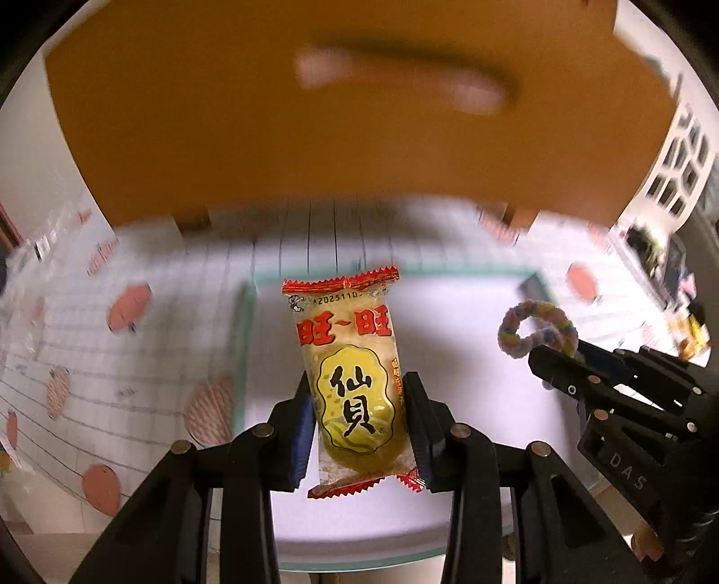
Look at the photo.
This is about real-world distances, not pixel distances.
The segment joining point x=324, y=325 and point x=162, y=250 has a length of 30 centimeters.
As the crow flies, point x=452, y=277 to point x=527, y=408 is 15 centimeters.
In this image, the depth of point x=326, y=373 is roughly 10 centimeters.
